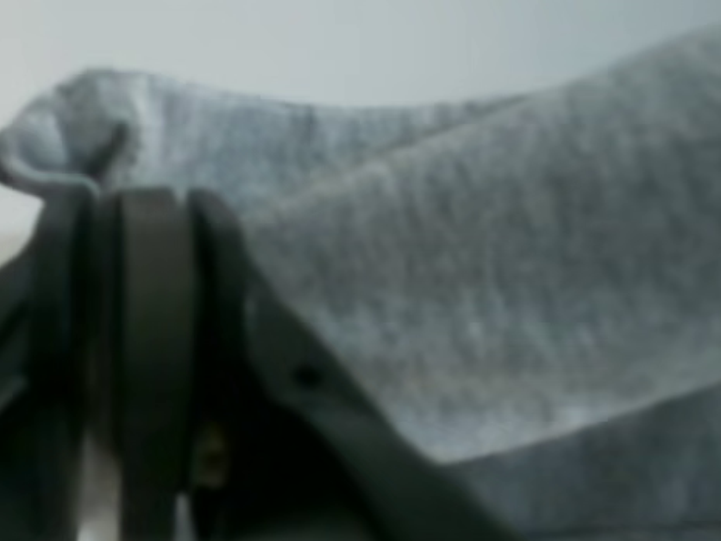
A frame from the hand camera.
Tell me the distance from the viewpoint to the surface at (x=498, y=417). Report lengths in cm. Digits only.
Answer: 15.8
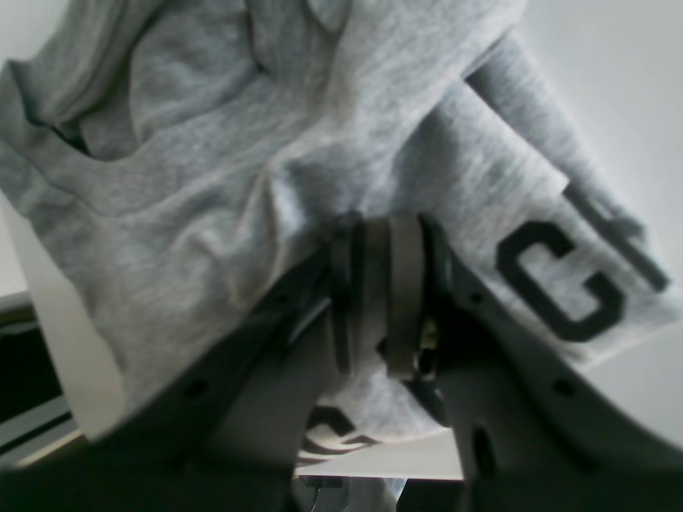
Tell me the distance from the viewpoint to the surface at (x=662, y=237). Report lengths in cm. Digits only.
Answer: 10.5
